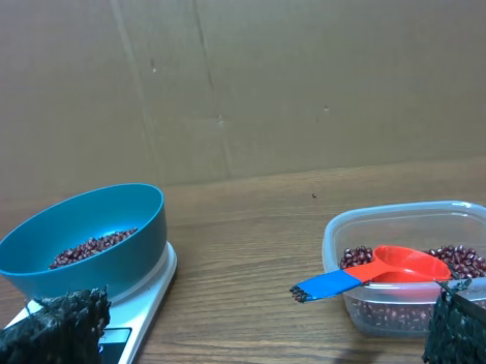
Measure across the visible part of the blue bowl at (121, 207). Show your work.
Actual span ≈ 17.0 cm
Opposite edges: (2, 240), (165, 240)
Apparent span = 165 − 2 = 163 px
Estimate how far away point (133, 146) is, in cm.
65.3
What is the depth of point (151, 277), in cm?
35.1
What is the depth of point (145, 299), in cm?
34.6
